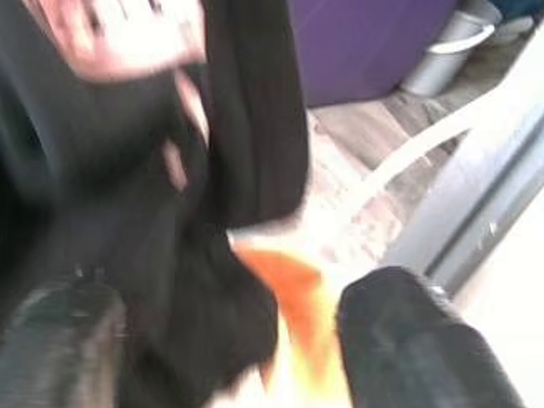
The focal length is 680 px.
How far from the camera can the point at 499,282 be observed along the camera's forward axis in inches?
24.43

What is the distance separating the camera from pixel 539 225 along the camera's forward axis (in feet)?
1.931

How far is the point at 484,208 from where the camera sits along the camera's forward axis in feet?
1.905

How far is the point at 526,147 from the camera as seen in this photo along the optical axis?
0.546 meters

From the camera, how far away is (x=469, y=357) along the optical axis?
0.219 feet

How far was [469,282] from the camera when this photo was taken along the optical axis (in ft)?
2.098

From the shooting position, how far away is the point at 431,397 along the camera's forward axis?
0.062m

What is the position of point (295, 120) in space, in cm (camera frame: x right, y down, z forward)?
(0.7, -2.6, 21.5)

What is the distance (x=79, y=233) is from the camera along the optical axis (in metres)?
0.106

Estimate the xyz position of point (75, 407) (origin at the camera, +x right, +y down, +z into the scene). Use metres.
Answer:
(-0.017, 0.018, 0.056)

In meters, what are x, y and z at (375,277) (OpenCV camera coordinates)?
(0.013, 0.010, 0.090)

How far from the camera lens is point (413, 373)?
6.6 centimetres
